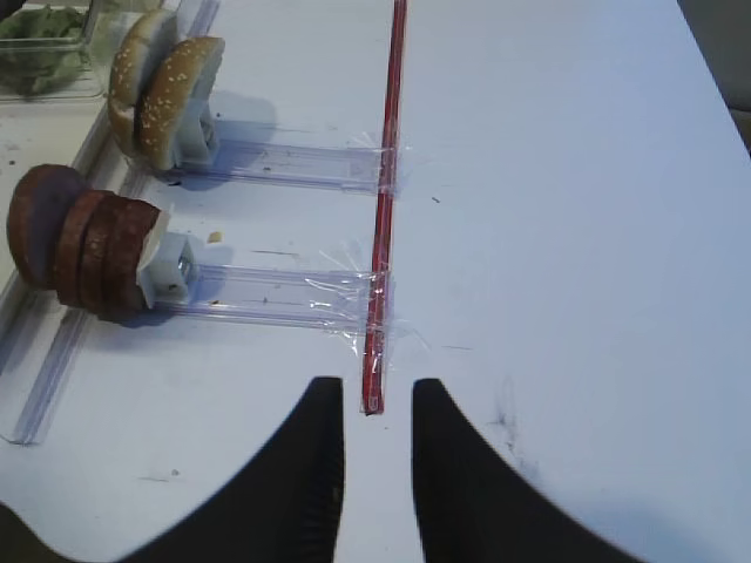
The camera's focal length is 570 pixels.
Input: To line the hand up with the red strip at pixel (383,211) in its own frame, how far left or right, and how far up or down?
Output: right: 0.005 m, down: 0.045 m
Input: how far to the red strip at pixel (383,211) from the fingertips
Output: 0.282 m
